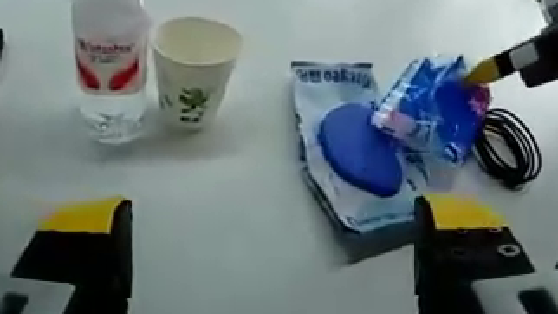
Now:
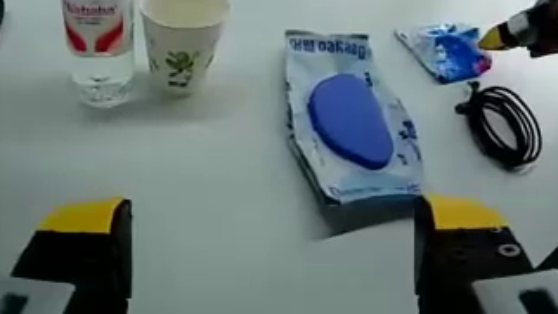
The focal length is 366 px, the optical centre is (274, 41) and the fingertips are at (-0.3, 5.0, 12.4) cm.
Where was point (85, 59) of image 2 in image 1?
[97, 97]
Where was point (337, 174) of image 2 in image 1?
[352, 204]
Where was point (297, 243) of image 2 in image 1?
[312, 273]
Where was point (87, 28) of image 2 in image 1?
[101, 66]
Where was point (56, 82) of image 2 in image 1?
[61, 116]
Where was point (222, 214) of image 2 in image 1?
[241, 249]
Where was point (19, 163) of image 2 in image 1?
[26, 199]
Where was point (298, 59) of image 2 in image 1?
[306, 90]
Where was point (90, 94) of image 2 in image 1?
[100, 130]
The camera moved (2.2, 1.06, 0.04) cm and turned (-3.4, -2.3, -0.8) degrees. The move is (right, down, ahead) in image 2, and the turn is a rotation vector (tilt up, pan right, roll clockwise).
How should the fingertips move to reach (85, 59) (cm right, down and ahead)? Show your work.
In image 1: (97, 97)
Lens distortion: too large to triangulate
Estimated depth ≈ 24.4 cm
Right of the camera ≈ -13.9 cm
Down from the camera ≈ 1.4 cm
From the fingertips = (right, down, depth) - fingertips = (-13.9, 1.4, 24.4) - (-0.3, 5.0, 12.4) = (-13.6, -3.6, 12.0) cm
Between the fingers? no
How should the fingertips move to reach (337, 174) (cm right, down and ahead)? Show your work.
In image 1: (352, 204)
Lens distortion: too large to triangulate
Estimated depth ≈ 27.4 cm
Right of the camera ≈ 4.9 cm
Down from the camera ≈ 10.5 cm
From the fingertips = (right, down, depth) - fingertips = (4.9, 10.5, 27.4) - (-0.3, 5.0, 12.4) = (5.2, 5.5, 15.0) cm
Between the fingers? no
